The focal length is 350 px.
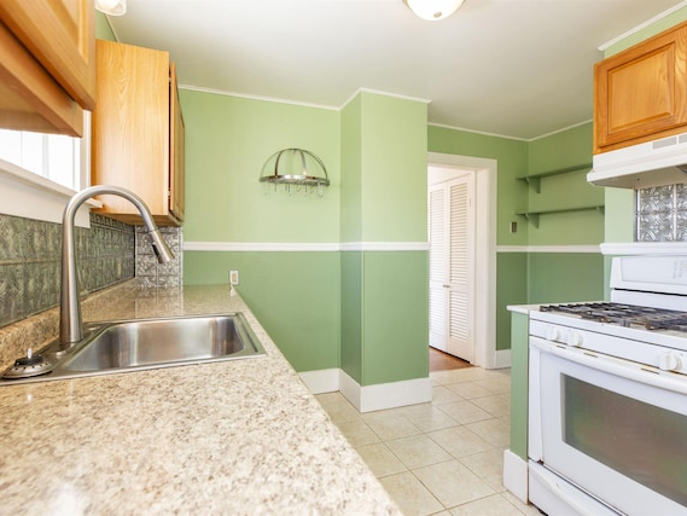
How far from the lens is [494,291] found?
11.8 feet

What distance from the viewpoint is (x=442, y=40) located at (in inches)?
81.1

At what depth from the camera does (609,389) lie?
1.31m

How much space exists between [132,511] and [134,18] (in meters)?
2.31

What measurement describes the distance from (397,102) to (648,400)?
2408 mm

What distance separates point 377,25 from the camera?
1923 millimetres

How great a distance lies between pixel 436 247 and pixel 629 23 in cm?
266

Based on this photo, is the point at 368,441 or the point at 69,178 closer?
the point at 69,178

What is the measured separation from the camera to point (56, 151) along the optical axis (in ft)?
4.41

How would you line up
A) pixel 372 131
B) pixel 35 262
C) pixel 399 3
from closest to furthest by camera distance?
1. pixel 35 262
2. pixel 399 3
3. pixel 372 131

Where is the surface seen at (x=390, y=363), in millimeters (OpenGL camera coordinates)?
(368, -827, -2742)

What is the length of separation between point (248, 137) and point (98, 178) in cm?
142

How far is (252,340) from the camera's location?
986 millimetres

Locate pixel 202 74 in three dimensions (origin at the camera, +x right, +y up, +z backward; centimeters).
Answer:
(-100, 129, -242)

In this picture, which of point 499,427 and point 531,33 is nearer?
point 531,33

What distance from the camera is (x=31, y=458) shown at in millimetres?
421

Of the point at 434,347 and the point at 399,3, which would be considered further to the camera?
the point at 434,347

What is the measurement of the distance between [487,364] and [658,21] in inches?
113

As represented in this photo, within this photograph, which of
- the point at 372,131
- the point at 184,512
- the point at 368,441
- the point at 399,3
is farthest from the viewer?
the point at 372,131

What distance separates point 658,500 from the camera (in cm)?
116

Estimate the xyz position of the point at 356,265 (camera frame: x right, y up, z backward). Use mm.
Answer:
(102, -56, -2724)

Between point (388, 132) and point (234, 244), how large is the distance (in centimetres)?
150

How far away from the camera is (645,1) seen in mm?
1737
